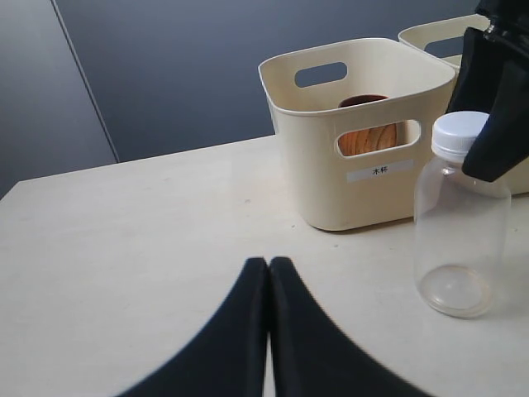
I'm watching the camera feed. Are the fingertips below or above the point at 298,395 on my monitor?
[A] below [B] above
B
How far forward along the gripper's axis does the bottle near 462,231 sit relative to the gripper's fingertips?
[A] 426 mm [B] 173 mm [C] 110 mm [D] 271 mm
B
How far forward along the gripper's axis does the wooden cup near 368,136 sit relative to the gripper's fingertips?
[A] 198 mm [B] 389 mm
B
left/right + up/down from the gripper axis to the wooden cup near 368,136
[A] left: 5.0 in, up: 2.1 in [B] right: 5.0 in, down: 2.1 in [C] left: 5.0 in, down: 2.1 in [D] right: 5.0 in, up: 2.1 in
B
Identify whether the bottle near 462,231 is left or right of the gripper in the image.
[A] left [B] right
B
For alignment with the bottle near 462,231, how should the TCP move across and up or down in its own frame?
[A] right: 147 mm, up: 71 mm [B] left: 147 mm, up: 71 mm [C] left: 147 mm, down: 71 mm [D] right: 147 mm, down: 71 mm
D
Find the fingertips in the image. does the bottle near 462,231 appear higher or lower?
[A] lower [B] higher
B
